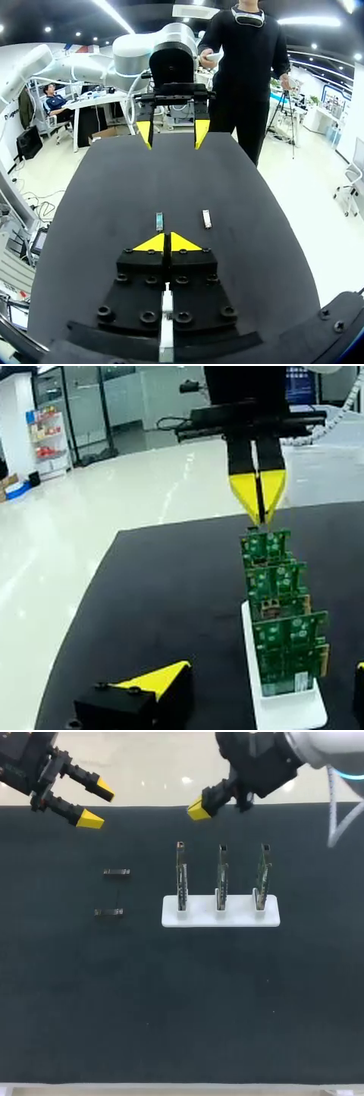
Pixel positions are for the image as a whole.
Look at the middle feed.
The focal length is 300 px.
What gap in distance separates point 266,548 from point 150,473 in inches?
163.24

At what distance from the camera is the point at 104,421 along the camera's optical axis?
547.3cm

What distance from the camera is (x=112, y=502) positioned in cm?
356.2

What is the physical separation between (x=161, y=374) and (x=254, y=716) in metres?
5.838

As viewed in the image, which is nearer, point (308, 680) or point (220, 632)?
point (308, 680)

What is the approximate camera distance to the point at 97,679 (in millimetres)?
409

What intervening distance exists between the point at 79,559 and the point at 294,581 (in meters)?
2.456

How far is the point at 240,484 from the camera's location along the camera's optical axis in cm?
22.6

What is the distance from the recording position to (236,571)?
567mm

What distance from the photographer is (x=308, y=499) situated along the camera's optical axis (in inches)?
93.29

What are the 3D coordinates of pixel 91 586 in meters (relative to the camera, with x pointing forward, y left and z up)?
(0.626, 0.197, -0.079)

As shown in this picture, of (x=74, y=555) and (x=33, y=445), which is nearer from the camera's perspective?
(x=74, y=555)

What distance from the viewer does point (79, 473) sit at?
5566 millimetres

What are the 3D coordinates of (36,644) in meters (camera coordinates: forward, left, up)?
(1.737, 0.984, -0.581)

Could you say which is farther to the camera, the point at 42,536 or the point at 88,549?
the point at 42,536

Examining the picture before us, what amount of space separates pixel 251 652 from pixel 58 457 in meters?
6.084

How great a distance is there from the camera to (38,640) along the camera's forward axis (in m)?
1.766

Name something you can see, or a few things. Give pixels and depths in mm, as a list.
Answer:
- boards [284, 622]: 234 mm
